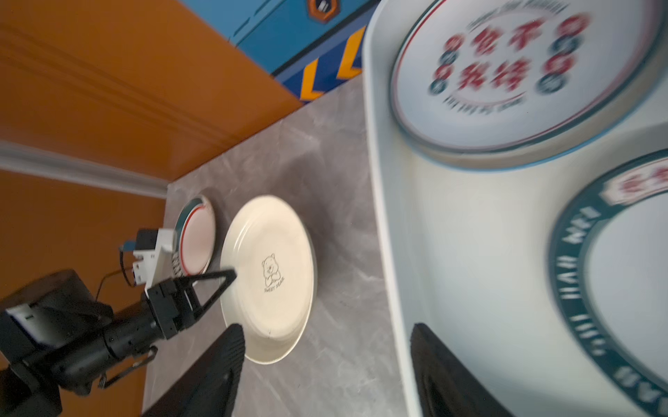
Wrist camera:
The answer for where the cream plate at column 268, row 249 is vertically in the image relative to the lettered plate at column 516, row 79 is down.
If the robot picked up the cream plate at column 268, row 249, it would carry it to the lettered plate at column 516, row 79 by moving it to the right in the frame.
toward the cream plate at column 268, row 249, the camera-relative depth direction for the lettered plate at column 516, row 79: farther
